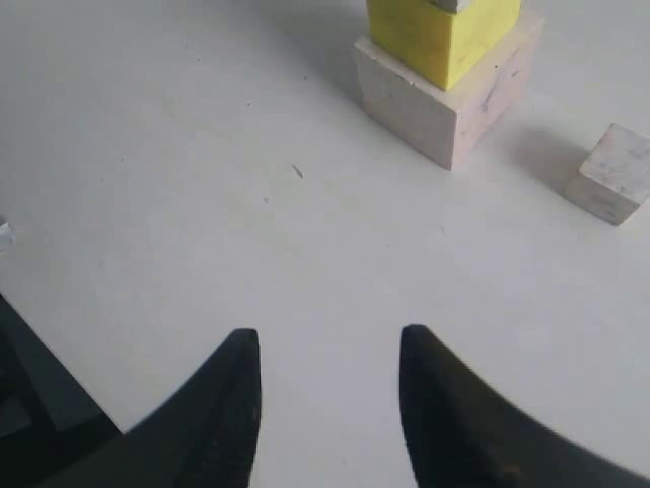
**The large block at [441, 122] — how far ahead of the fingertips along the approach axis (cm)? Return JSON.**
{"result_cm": 20.7}

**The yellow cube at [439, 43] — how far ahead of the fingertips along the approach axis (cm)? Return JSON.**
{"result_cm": 17.2}

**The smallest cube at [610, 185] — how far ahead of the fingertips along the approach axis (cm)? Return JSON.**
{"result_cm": 17.8}

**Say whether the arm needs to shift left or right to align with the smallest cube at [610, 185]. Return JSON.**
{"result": "right"}

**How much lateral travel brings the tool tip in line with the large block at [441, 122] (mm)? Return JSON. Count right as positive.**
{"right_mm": 73}

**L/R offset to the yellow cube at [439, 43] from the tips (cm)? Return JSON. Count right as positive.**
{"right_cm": 6.0}

